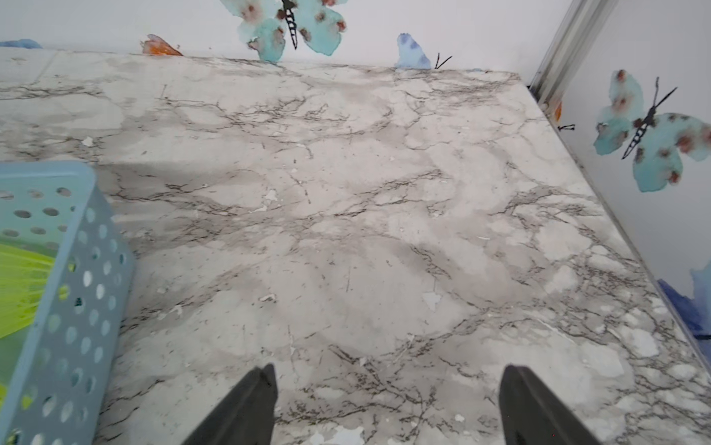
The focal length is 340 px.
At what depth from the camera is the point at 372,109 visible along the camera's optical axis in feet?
1.307

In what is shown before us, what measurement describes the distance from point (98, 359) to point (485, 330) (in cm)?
25.3

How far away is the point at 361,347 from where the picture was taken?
0.815 ft

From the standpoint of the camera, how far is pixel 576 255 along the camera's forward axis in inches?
12.05

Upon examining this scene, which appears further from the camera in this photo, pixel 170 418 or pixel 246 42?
pixel 246 42

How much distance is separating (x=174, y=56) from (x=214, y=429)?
1.504ft

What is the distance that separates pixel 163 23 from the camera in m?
0.396

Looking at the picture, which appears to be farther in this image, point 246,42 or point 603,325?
point 246,42

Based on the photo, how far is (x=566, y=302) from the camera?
27.9 cm

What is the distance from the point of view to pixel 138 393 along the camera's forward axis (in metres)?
0.224

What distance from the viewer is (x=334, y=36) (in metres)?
0.423

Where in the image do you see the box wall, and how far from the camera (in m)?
(70, 331), 0.184 m

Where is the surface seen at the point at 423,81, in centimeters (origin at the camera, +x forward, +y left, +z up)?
(44.3, -9.4, 17.9)

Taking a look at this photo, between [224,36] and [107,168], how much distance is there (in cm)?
20.3

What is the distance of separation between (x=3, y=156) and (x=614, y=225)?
0.575 m

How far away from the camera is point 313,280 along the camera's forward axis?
27.3 cm

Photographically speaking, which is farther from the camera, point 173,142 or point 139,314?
point 173,142

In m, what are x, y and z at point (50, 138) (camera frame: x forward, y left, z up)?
(0.328, 0.279, 0.073)
